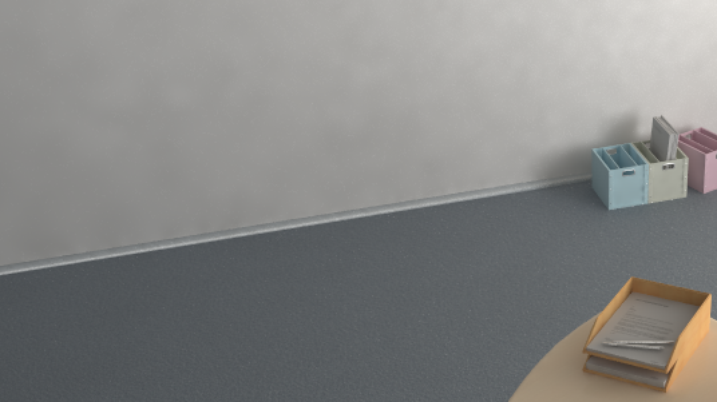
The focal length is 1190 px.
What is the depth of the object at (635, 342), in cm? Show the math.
Opposite edges: (606, 343), (672, 343)
True size ≈ 16.7 cm
Apparent size = 672 - 606 = 66 px
Distance from the camera = focal length × true size / apparent size = 1190 × 16.7 / 66 = 301.1 cm
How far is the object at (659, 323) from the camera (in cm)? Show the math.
Opposite edges: (601, 311), (702, 336)
True size ≈ 26.7 cm
Apparent size = √((702 - 601)² + (336 - 311)²) = 104 px
Distance from the camera = focal length × true size / apparent size = 1190 × 26.7 / 104 = 305.5 cm
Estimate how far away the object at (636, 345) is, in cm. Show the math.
Opposite edges: (601, 344), (671, 344)
True size ≈ 17.4 cm
Apparent size = 671 - 601 = 70 px
Distance from the camera = focal length × true size / apparent size = 1190 × 17.4 / 70 = 295.8 cm
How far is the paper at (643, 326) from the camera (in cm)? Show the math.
Opposite edges: (587, 348), (698, 307)
True size ≈ 30.4 cm
Apparent size = √((698 - 587)² + (348 - 307)²) = 118 px
Distance from the camera = focal length × true size / apparent size = 1190 × 30.4 / 118 = 306.6 cm
